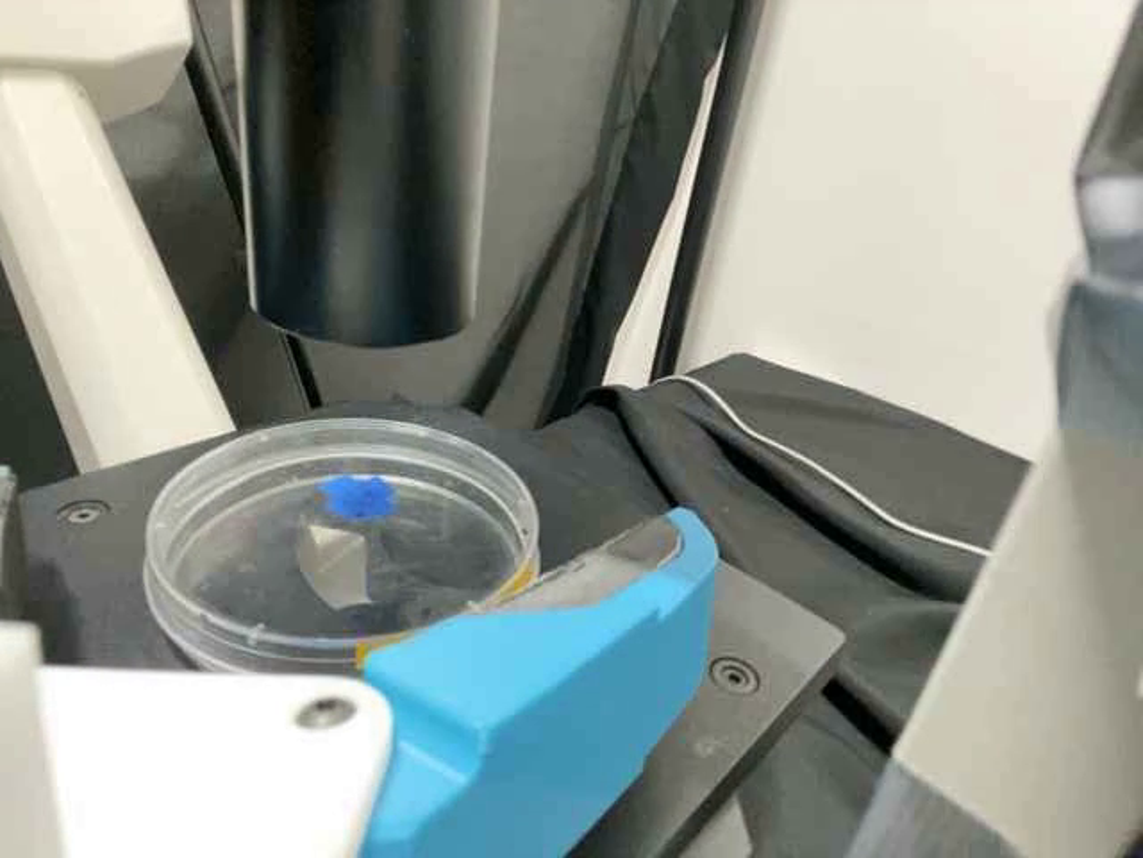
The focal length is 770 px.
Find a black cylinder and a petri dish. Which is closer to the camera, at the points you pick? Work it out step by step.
Black cylinder: at (367, 93), depth ≈ 13.0 cm
Petri dish: at (315, 540), depth ≈ 19.8 cm
Depths: 13.0 < 19.8
Closer: black cylinder
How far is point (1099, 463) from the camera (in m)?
0.068
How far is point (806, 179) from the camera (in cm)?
86.7
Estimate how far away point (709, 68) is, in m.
0.891
